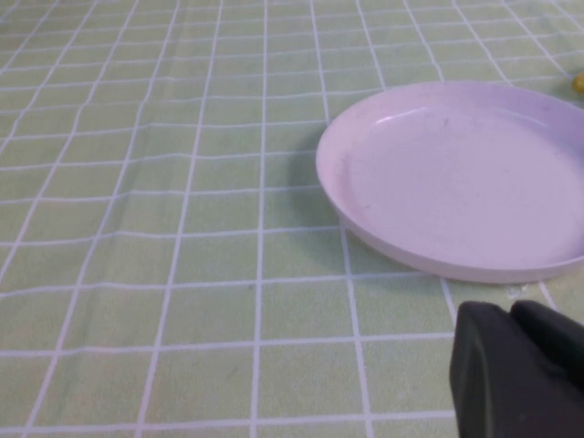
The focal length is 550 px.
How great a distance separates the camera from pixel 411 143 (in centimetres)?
38.0

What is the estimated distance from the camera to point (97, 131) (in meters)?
0.419

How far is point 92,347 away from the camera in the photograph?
0.885 ft

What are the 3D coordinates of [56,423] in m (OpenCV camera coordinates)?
(-0.100, 0.085, 0.240)

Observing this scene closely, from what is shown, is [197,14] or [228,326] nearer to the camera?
[228,326]

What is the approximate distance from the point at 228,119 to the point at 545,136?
0.737 feet

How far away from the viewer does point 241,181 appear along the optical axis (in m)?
0.363

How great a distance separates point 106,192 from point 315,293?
163 millimetres

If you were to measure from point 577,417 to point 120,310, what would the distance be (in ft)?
0.817

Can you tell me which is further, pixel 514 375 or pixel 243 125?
pixel 243 125

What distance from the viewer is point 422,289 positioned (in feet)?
0.933

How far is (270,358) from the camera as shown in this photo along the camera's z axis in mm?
259

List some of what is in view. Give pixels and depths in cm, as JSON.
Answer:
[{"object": "pink plate", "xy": [456, 178], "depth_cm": 34.9}]

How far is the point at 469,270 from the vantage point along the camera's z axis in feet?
0.893

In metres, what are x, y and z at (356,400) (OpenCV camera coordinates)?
(0.029, 0.075, 0.240)

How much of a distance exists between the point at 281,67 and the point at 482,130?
7.30 inches

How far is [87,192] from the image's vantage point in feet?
1.190

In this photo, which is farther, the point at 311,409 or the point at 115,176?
the point at 115,176
